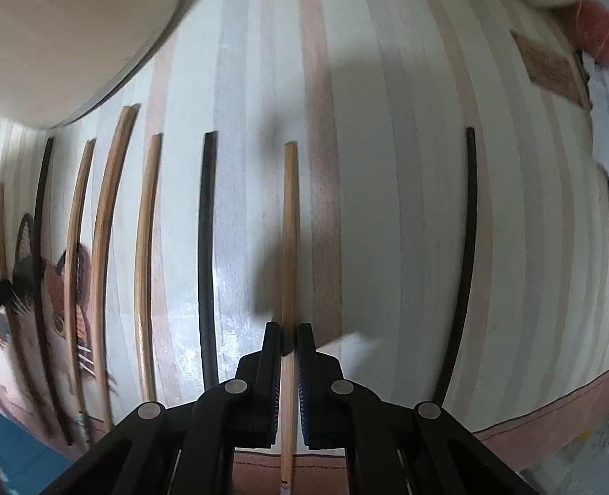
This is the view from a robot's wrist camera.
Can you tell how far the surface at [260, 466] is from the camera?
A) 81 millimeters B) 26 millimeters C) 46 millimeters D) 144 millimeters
D
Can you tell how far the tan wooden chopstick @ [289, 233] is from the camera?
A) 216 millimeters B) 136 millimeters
B
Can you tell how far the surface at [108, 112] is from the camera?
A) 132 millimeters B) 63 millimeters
A
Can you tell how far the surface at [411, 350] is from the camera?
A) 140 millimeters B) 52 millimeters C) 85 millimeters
A
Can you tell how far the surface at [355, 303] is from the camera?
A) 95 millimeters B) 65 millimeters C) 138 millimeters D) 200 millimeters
C
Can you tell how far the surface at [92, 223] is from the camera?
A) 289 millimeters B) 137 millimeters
B
